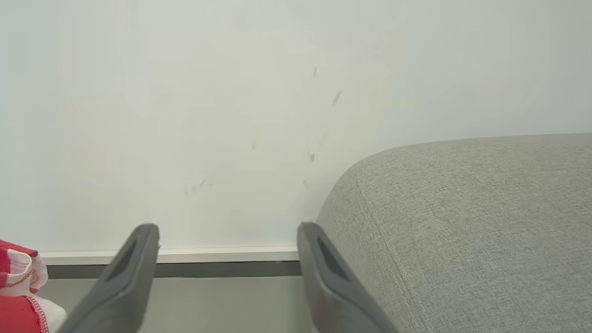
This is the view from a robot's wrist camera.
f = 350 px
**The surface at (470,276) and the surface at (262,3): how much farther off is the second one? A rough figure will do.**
~0.23 m

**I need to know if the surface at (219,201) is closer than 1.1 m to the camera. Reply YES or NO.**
YES

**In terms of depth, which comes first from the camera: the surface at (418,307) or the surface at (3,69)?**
the surface at (418,307)

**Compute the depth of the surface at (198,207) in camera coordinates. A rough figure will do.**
~0.57 m

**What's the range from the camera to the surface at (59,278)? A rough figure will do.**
~0.61 m

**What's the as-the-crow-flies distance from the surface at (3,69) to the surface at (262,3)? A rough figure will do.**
~0.38 m

